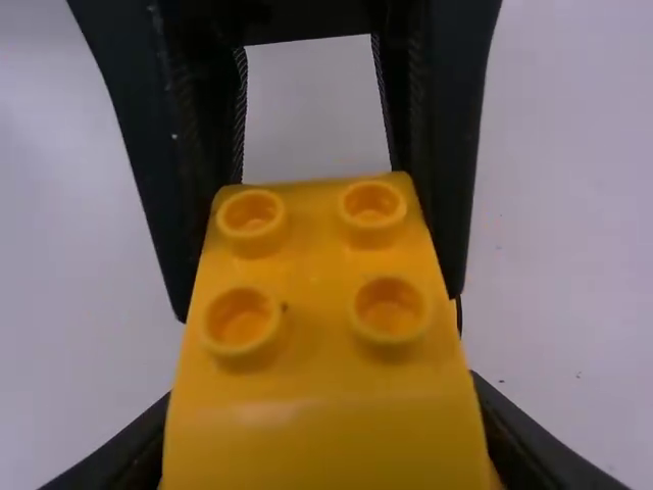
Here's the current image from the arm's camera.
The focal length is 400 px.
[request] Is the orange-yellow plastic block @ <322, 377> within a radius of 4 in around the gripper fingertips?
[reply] Yes
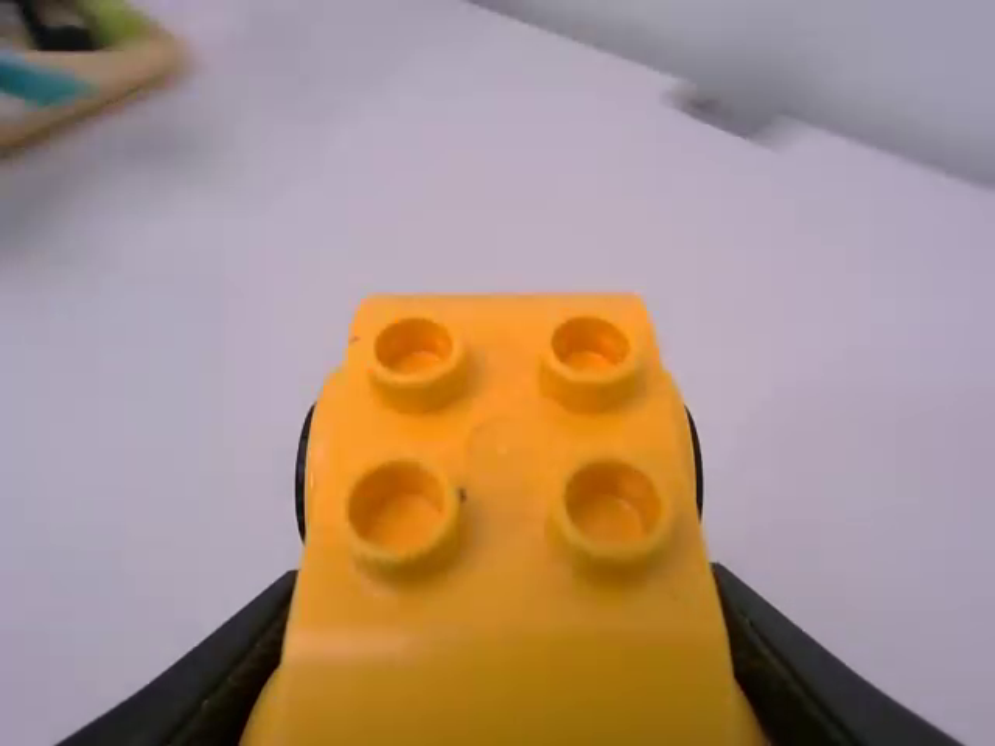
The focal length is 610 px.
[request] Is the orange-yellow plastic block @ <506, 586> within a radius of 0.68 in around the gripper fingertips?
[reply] No
